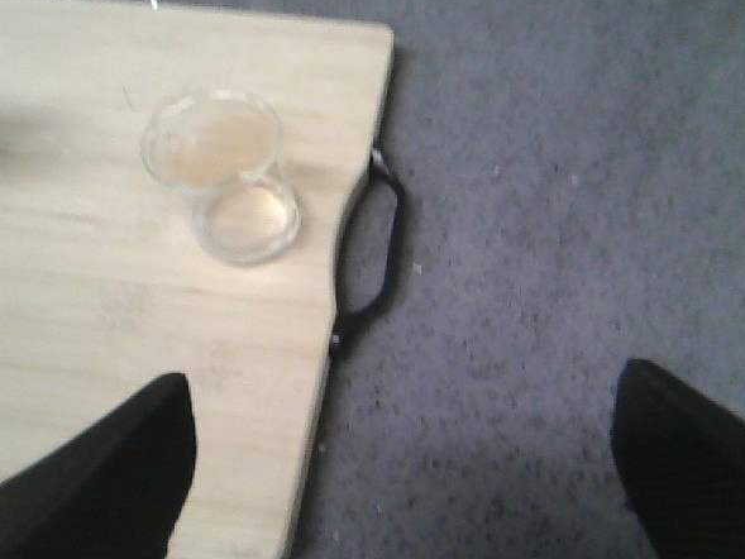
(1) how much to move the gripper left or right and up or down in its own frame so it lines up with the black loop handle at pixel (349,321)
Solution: left by 2.3 centimeters / down by 4.9 centimeters
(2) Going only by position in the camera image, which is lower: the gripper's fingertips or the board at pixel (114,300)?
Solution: the gripper's fingertips
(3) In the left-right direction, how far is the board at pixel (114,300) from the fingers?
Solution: left by 11.7 centimeters
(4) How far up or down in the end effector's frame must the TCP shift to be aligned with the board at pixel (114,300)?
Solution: down by 3.9 centimeters
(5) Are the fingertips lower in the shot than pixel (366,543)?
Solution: no
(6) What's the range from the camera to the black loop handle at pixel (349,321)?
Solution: 25.4 centimeters
